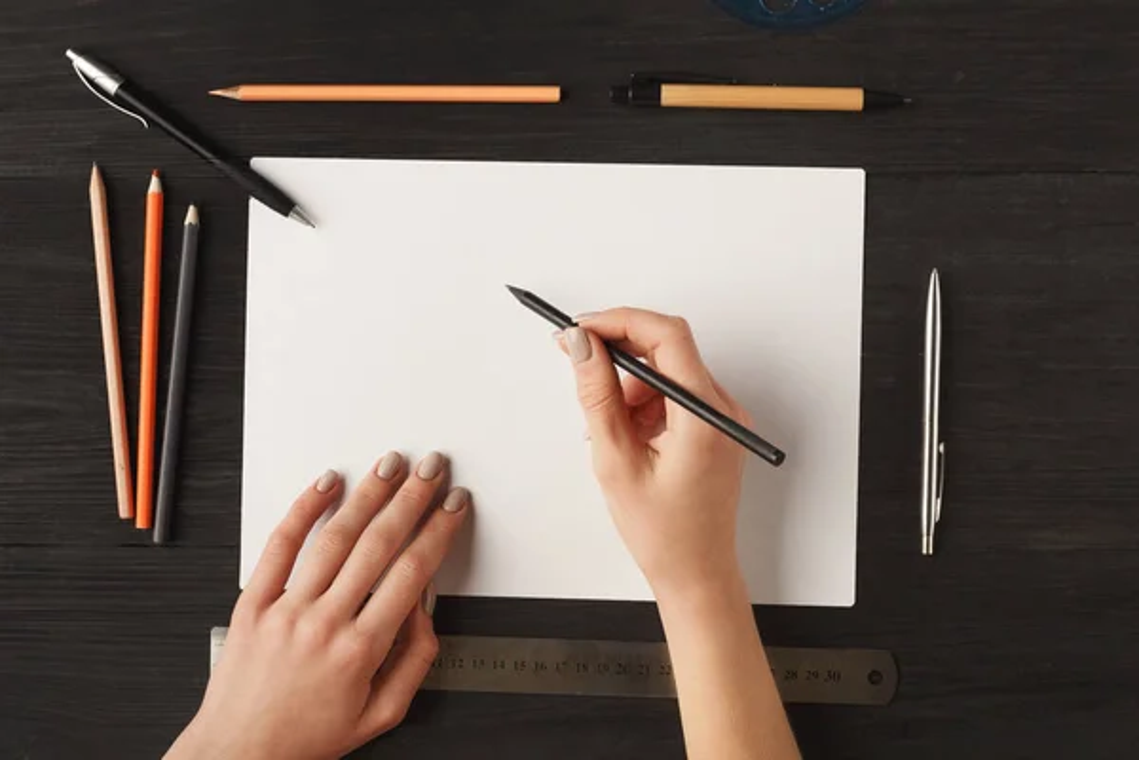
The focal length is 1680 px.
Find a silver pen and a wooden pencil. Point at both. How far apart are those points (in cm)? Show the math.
Silver pen: at (933, 422), depth ≈ 79.7 cm
Wooden pencil: at (111, 350), depth ≈ 80.7 cm
Offset in the image plane ≈ 39.5 cm
Depth offset = 80.7 − 79.7 = 1.0 cm
Straight-line distance = √(offset in the image plane² + depth offset²) = √(39.5² + 1.0²) = 39.5 cm
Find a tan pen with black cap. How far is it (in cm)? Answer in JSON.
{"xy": [743, 95], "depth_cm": 79.6}
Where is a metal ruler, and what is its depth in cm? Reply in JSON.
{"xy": [642, 667], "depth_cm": 80.9}
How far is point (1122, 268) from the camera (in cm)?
80.4
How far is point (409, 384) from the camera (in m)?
0.807
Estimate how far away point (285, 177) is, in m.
0.807
